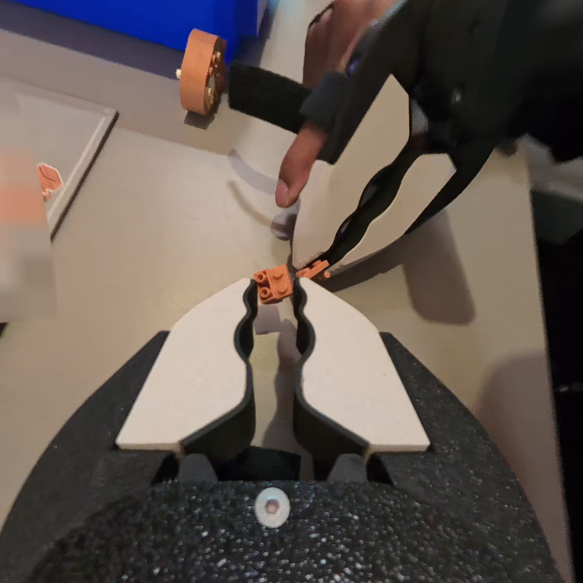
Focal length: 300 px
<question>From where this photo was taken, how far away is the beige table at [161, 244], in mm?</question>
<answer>175 millimeters.</answer>
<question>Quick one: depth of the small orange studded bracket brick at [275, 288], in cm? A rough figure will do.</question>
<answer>14 centimeters.</answer>
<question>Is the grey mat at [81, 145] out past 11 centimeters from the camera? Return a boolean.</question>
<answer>True</answer>
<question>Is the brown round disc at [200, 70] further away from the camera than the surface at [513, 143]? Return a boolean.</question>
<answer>False</answer>
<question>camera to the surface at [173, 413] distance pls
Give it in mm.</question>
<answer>66 millimeters.</answer>
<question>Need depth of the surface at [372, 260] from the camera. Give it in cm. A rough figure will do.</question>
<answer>20 centimeters.</answer>
